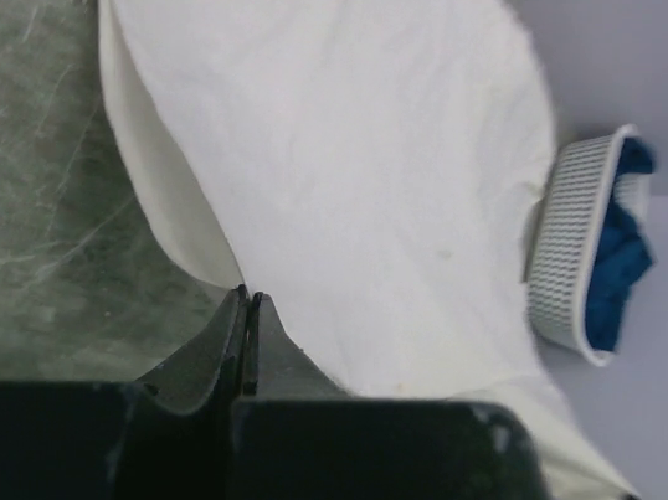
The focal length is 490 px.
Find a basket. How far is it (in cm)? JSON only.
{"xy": [560, 273], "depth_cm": 68.2}
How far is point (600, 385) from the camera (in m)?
0.777
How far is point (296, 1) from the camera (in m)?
0.372
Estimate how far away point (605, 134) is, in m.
0.785
